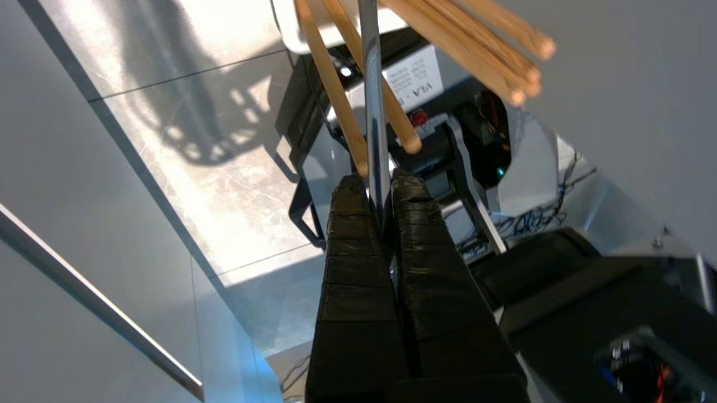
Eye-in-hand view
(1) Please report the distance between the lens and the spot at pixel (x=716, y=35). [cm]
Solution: 11.5
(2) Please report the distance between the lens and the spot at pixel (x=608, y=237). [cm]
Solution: 149.1
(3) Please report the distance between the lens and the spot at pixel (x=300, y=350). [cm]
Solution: 168.9
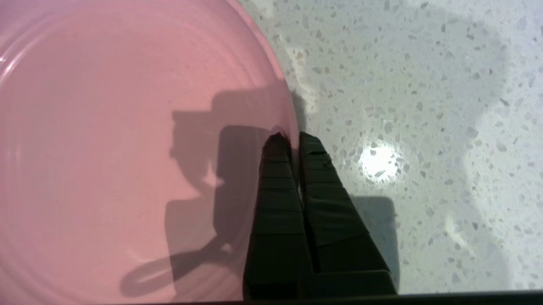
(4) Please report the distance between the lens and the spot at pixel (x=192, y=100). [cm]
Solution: 14.3
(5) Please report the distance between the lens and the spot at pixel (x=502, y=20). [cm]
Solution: 12.3
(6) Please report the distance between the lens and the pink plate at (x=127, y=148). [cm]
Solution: 14.8
